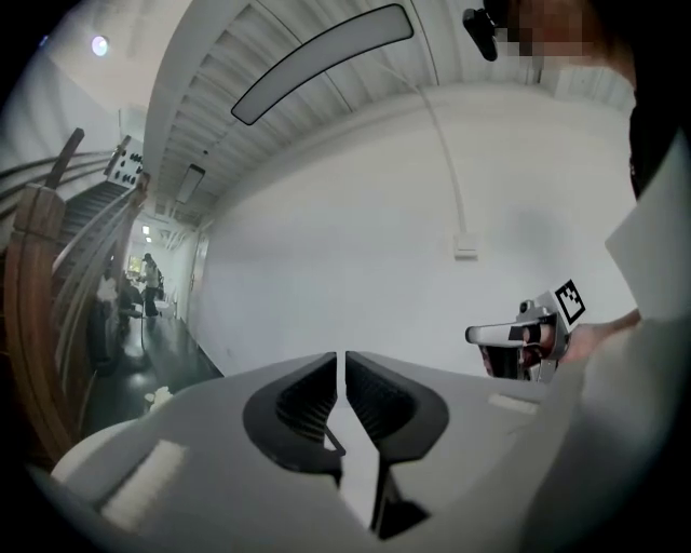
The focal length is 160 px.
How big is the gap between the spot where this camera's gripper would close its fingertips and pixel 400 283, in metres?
0.608

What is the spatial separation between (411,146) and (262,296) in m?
1.392

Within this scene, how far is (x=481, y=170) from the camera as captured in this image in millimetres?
543

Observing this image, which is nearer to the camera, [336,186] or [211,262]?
[336,186]

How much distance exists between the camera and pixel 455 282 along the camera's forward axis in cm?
55.9

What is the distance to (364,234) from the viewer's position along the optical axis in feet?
2.617

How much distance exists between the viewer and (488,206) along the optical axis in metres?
0.520

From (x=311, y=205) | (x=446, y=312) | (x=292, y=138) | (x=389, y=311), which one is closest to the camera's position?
(x=446, y=312)

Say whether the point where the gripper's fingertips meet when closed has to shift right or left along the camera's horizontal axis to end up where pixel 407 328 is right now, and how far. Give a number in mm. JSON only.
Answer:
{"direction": "right", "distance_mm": 254}

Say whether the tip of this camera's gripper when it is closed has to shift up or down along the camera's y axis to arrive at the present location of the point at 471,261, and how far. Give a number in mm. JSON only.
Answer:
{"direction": "up", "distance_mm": 102}

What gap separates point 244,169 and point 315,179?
4.913ft

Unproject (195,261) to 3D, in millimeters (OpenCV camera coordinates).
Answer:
(-2828, -239, 2489)

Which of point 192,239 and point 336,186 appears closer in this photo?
point 336,186

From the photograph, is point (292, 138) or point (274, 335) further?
point (292, 138)

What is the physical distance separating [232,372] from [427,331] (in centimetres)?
172.6

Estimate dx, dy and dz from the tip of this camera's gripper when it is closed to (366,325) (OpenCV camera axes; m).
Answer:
(0.097, 0.179, 0.602)

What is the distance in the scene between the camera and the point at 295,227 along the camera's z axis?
1.081 m

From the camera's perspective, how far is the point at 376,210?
78.9cm

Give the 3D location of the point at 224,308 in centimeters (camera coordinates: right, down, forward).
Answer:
(-127.2, 36.4, 149.1)

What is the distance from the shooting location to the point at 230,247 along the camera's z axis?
1.624 m

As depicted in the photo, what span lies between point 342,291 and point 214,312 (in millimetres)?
1796

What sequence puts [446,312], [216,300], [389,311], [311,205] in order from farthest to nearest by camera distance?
1. [216,300]
2. [311,205]
3. [389,311]
4. [446,312]

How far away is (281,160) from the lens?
4.677 feet

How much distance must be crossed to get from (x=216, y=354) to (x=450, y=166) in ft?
8.585

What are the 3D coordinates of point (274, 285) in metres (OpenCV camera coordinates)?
(-0.480, 0.079, 1.087)

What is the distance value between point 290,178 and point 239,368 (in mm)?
1753

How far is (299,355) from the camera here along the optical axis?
2.869 ft
